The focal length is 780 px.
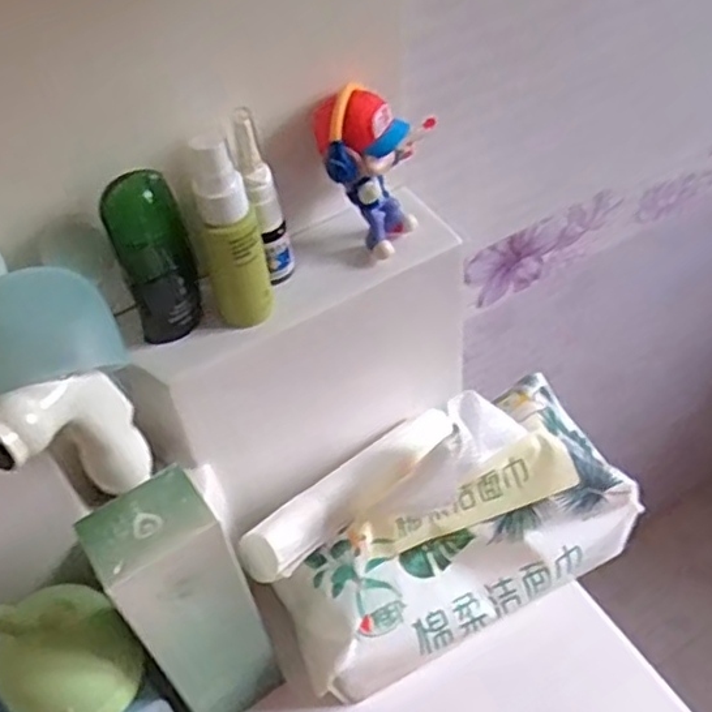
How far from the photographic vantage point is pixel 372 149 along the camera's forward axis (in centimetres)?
38.1

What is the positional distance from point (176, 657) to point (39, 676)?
6.2 centimetres

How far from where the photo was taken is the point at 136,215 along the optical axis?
35.5 centimetres

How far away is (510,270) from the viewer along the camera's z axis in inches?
24.39

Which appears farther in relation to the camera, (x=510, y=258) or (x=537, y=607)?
(x=510, y=258)

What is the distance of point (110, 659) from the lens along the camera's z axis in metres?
0.378

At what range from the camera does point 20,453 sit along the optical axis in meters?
0.304

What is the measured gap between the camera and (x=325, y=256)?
17.21 inches

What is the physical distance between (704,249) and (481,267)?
0.371 metres

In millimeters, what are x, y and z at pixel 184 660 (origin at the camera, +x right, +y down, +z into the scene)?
(-85, 151, 389)

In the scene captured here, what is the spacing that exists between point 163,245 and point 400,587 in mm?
235

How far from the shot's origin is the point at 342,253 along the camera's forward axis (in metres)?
0.433

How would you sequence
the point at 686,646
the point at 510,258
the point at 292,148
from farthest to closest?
the point at 686,646 → the point at 510,258 → the point at 292,148

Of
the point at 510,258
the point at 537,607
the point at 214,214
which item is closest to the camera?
the point at 214,214

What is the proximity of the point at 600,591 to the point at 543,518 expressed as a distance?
866mm

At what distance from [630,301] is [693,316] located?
196 mm

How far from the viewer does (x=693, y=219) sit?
0.744 meters

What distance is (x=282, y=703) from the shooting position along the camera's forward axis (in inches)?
19.01

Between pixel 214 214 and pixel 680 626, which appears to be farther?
pixel 680 626

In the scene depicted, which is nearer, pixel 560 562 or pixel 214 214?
pixel 214 214

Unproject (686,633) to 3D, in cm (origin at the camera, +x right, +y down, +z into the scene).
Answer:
(52.3, 43.8, 123.7)

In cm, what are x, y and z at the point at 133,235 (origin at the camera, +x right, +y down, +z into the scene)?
(-10.2, -5.5, 35.8)
